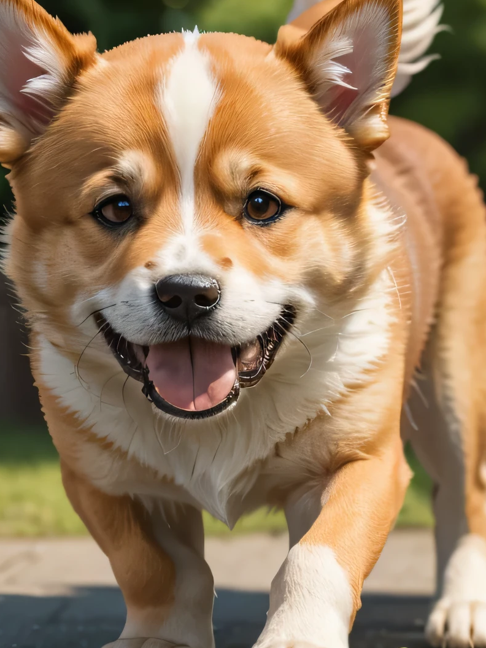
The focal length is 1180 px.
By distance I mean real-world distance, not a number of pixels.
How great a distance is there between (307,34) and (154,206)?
0.64 meters

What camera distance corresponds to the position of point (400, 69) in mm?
4242

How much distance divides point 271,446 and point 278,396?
0.43ft

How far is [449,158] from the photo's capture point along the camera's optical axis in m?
4.49

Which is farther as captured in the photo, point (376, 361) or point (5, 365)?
point (5, 365)

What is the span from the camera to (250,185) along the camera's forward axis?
2.84 metres

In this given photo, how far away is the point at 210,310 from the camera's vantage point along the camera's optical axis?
106 inches

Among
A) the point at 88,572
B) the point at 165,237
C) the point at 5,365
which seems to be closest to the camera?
the point at 165,237

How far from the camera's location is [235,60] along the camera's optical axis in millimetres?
2998

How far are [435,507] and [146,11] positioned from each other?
29.1 ft

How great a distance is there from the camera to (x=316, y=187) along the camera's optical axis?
2.98 metres

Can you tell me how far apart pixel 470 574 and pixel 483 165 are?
326 inches

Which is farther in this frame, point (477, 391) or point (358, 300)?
point (477, 391)

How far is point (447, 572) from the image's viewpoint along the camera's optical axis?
12.8ft

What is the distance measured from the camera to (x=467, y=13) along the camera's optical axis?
37.7 feet

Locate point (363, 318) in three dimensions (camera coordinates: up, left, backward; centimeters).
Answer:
(1, -33, -320)

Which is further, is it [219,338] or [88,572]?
[88,572]

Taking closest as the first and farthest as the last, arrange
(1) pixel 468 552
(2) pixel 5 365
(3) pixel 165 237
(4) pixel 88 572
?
(3) pixel 165 237 → (1) pixel 468 552 → (4) pixel 88 572 → (2) pixel 5 365

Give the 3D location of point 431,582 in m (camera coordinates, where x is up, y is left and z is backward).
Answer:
(-1.05, -0.77, -4.81)

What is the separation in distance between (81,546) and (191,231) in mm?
3093

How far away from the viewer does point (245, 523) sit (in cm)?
633

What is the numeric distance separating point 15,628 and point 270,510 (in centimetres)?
100

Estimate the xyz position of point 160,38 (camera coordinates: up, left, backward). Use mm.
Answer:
(755, 219, -3128)
